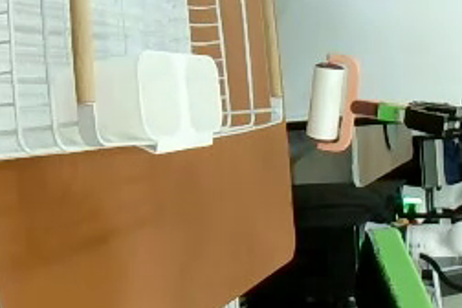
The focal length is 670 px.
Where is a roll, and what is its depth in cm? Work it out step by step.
Position in the image: (325, 109)
Opposite edges: (322, 140), (331, 62)
Size in the image = sqrt((331 - 322)^2 + (140 - 62)^2) = 79 px
Real size ≈ 11.1 cm
Depth = focal length * real size / size in the image = 670 * 11.1 / 79 = 94.1 cm
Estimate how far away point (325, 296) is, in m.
2.391
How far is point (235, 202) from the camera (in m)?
1.011
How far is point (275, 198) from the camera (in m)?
1.161
